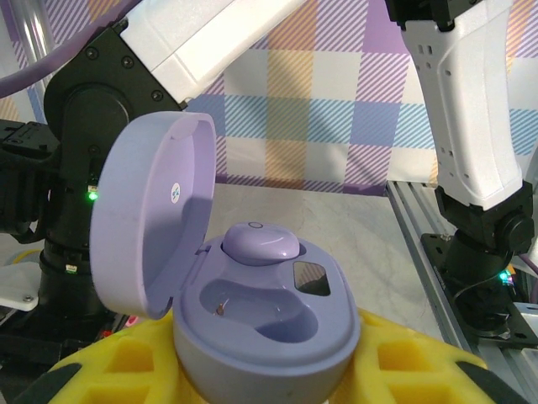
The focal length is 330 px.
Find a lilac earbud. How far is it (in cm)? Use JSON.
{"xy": [256, 244], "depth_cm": 8.4}
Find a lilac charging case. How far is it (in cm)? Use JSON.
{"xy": [261, 338], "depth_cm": 5.7}
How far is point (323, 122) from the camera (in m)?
0.68
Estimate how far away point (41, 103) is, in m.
0.70
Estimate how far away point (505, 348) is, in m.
0.34
